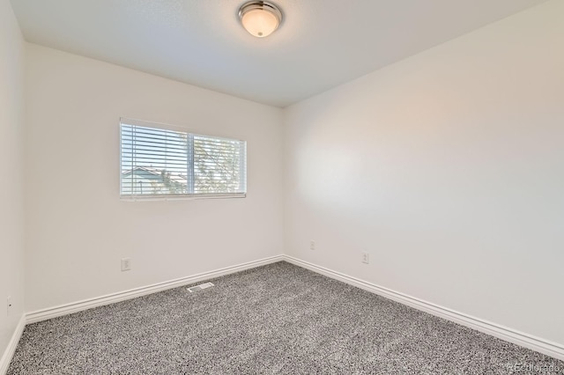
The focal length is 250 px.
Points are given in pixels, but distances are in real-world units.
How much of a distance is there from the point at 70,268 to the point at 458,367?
310 cm

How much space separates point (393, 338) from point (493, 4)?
2.43 m

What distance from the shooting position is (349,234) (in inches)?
116

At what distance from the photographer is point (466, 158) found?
80.2 inches

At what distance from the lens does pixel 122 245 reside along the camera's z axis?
2514 millimetres

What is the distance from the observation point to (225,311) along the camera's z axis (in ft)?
7.49

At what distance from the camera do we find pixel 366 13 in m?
1.78

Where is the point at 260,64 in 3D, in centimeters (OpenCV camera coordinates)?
(-21, -121, 246)

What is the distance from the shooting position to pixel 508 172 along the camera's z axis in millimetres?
1835

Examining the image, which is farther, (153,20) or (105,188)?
(105,188)

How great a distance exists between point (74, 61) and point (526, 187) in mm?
3796

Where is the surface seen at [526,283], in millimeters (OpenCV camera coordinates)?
(1720, 672, 1768)

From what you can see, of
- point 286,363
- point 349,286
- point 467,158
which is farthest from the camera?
point 349,286

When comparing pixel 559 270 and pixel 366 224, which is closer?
pixel 559 270

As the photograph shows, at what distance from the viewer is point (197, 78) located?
9.11ft

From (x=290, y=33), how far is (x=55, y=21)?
1.72 metres

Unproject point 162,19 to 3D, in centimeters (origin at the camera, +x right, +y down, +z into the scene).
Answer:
(-86, -122, 182)

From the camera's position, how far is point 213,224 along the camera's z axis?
315 cm

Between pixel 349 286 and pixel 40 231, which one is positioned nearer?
pixel 40 231

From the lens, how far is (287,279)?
3062 millimetres

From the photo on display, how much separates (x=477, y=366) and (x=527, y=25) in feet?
7.57

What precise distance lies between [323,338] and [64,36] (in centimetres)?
311

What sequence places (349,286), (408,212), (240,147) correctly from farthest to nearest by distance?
(240,147)
(349,286)
(408,212)
